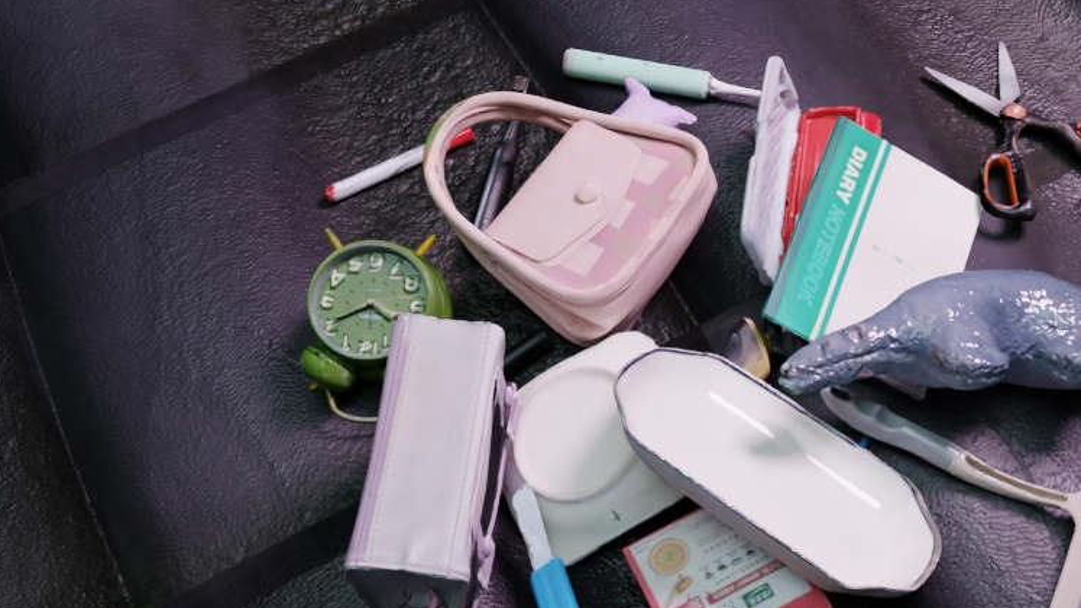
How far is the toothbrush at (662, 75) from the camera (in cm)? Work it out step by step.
Edges: (562, 61), (760, 95)
True size across the line of sight ≈ 18.9 cm
Size in the image = sqrt((760 - 562)^2 + (95 - 61)^2) = 201 px
Focal length ≈ 1330 px
Distance from the camera = focal length * true size / size in the image = 1330 * 18.9 / 201 = 125.1 cm
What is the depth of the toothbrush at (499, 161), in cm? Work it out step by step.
Edges: (527, 76), (485, 229)
True size across the line of sight ≈ 14.5 cm
Size in the image = sqrt((527 - 485)^2 + (229 - 76)^2) = 159 px
Distance from the camera = focal length * true size / size in the image = 1330 * 14.5 / 159 = 121.3 cm
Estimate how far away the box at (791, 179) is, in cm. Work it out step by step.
Edges: (877, 117), (760, 280)
True size across the line of sight ≈ 17.0 cm
Size in the image = sqrt((877 - 760)^2 + (280 - 117)^2) = 201 px
Distance from the camera = focal length * true size / size in the image = 1330 * 17.0 / 201 = 112.5 cm
